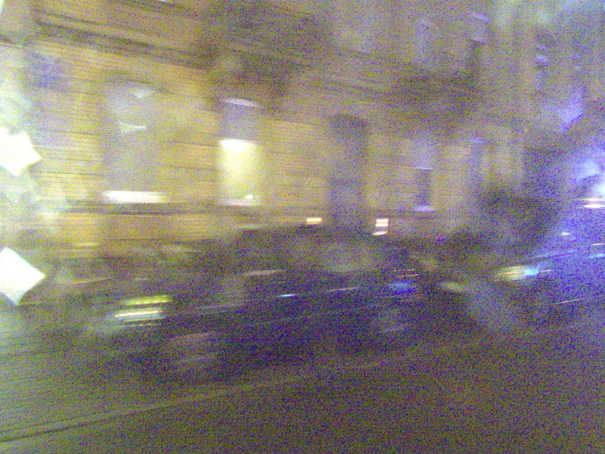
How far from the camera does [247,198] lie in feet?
32.6

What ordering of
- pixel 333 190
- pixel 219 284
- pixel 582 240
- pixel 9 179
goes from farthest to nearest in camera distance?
1. pixel 333 190
2. pixel 582 240
3. pixel 9 179
4. pixel 219 284

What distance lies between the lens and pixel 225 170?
1008cm

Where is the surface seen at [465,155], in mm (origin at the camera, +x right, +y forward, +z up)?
(4758, 14056, 2026)

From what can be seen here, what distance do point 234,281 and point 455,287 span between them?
4.27 meters

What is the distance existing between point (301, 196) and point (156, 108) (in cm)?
362

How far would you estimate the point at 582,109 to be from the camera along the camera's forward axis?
17.7 m

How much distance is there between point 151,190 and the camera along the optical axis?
864 cm

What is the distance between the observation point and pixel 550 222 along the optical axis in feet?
24.9

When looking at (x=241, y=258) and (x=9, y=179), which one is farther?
(x=9, y=179)

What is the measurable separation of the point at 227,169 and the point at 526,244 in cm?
593

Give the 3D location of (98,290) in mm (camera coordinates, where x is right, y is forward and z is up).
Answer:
(-3505, 7747, -1048)

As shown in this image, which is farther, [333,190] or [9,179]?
[333,190]

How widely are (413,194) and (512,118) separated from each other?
457 centimetres

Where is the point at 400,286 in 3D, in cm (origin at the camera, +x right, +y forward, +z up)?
(115, 566, -68)

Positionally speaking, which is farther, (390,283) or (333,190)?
(333,190)

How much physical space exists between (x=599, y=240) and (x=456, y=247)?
2.74 meters

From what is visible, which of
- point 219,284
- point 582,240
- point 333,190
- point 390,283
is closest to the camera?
point 219,284

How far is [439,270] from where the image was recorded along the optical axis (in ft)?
25.2

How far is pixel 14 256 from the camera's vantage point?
708 centimetres

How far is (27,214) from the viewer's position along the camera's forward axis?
7.24 meters

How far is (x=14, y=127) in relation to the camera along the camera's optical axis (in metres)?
7.05

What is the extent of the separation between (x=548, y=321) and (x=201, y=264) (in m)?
5.47
